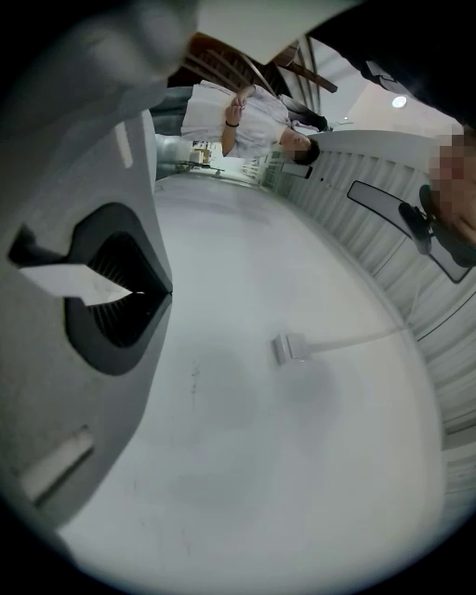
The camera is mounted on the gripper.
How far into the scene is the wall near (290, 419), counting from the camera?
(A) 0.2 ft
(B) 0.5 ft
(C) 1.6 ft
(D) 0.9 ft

D

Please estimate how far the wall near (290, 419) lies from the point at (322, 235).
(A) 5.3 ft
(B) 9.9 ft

A

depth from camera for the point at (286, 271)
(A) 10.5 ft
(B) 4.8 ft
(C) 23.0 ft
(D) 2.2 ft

D

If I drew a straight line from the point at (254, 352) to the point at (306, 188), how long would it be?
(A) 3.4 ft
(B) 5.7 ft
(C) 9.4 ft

C

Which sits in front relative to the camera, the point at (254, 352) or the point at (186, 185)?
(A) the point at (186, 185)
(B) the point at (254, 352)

B

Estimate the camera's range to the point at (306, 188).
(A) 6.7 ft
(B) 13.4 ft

A

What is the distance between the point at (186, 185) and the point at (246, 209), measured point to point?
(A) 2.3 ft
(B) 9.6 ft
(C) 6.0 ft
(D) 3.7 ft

D

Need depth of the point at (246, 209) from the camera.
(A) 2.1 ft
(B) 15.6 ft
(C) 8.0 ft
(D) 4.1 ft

D

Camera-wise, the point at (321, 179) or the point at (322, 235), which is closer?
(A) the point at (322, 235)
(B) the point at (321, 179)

A

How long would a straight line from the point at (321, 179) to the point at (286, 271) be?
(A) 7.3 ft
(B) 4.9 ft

A

